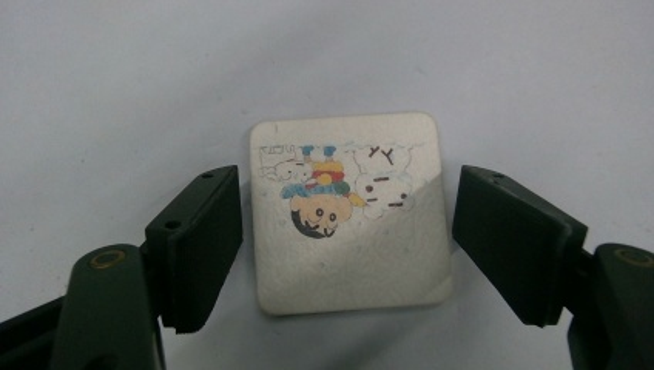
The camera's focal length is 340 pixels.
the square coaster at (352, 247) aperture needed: 5.7 centimetres
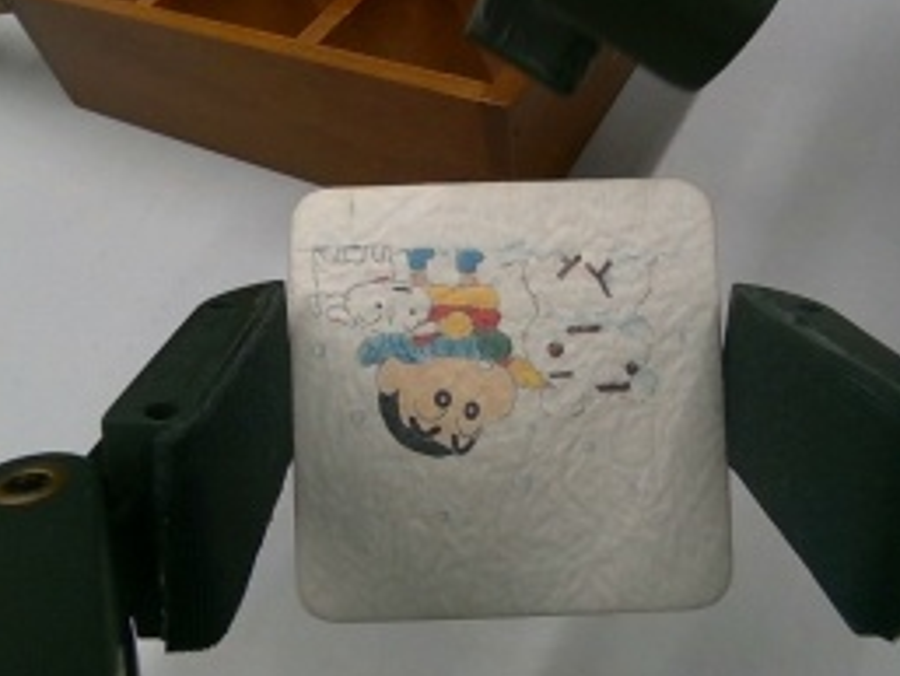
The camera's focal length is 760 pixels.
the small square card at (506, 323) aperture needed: 5.0 centimetres
